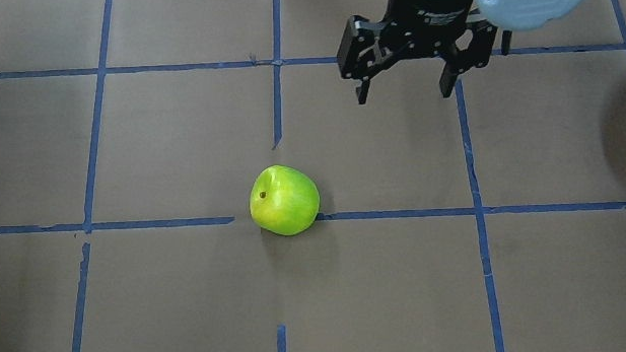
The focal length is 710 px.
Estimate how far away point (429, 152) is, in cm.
91.2
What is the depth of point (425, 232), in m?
0.865
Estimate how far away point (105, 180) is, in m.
0.918
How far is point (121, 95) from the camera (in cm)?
97.8
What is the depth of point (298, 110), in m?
0.946
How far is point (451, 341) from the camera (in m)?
0.807
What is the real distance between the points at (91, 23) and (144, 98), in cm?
16.1
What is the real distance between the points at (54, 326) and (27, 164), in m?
0.232
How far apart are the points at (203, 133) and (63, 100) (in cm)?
20.7
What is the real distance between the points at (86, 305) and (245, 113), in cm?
32.5
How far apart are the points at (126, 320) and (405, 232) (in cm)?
35.2
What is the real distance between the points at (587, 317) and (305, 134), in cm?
40.7
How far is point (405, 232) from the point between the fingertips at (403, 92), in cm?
18.5
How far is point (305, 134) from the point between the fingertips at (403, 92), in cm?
19.8
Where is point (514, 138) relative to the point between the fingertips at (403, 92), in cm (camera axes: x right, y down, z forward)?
17.3, 3.0, 14.9
